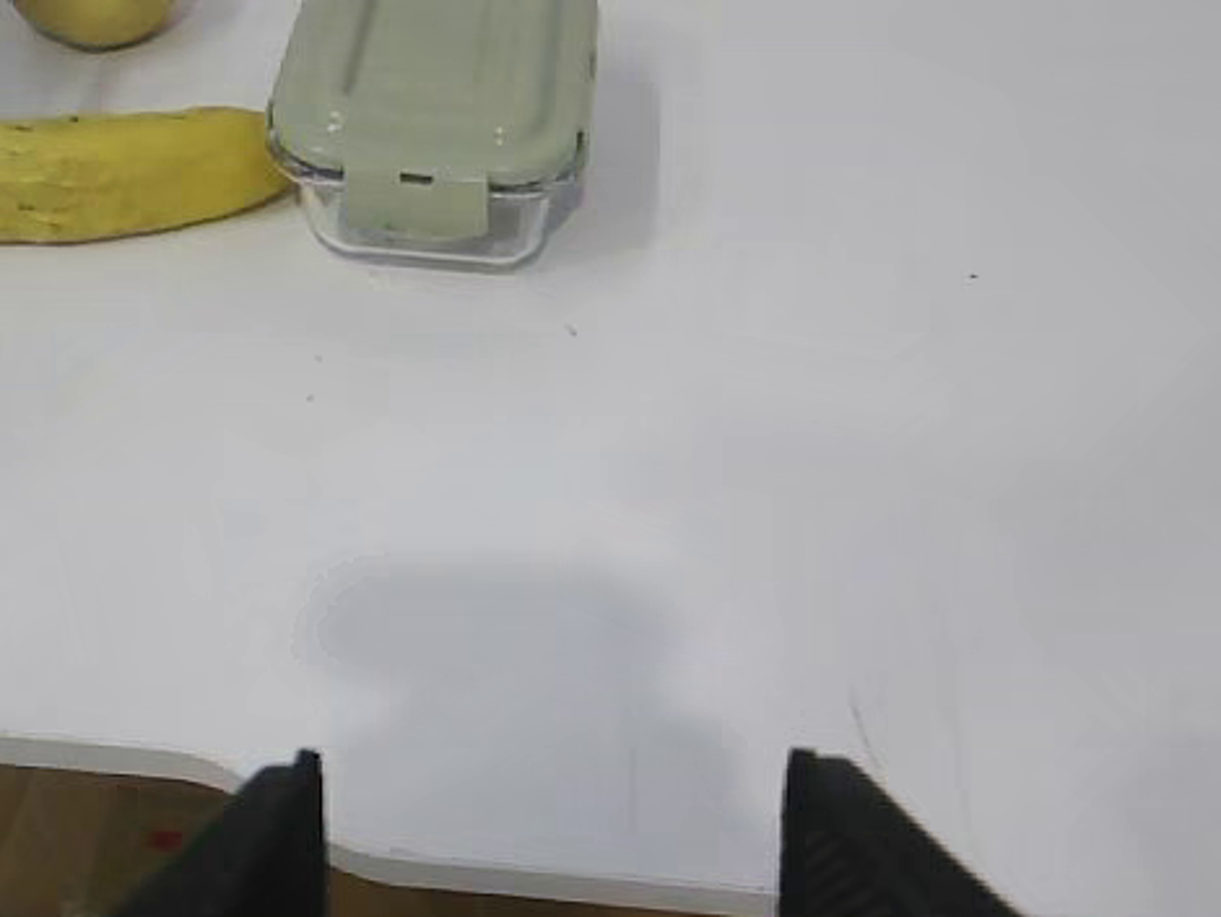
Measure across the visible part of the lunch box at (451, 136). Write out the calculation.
True size ≈ 10.5 cm
Endpoints: (268, 136), (588, 136)
Size in pixels = 588 - 268 = 320 px
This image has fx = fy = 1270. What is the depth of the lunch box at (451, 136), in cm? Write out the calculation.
Distance = focal length * true size / size in pixels = 1270 * 10.5 / 320 = 41.7 cm
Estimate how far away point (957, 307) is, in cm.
46.8
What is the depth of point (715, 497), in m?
0.410
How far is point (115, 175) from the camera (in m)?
0.441
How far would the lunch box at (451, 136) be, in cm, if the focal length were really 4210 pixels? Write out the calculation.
Distance = focal length * true size / size in pixels = 4210 * 10.5 / 320 = 138.1 cm
